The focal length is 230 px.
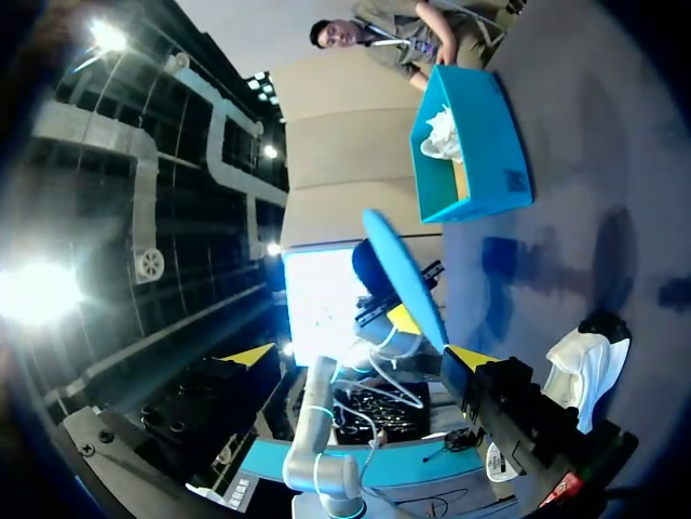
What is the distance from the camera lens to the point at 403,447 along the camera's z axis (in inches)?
82.46

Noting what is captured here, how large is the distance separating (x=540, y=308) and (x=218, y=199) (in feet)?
16.456

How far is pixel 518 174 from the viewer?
0.309 m

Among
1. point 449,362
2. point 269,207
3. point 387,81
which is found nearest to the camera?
point 449,362

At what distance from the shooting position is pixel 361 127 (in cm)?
207.2

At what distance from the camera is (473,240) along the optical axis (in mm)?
608

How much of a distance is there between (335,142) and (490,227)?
2116mm

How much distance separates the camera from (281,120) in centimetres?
440.5

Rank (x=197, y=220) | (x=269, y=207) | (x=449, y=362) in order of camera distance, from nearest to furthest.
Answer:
(x=449, y=362) → (x=197, y=220) → (x=269, y=207)

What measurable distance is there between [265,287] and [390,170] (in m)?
4.547

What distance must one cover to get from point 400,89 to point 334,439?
419.6cm

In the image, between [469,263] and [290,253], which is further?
[290,253]

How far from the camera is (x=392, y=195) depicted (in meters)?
2.122

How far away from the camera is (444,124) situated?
43.7 cm

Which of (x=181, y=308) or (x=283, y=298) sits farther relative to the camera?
(x=283, y=298)

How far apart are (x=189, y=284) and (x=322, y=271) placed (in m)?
3.033

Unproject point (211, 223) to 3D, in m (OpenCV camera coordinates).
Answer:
(-2.953, -0.839, 3.721)

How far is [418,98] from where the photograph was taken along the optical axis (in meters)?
1.871

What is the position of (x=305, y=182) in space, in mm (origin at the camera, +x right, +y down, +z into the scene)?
(-599, -895, 2267)

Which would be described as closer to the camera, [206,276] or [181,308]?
[181,308]

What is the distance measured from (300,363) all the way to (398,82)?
287.2 cm

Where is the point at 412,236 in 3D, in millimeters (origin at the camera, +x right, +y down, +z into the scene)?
(453, -259, 1939)

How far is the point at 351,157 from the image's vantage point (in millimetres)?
2166
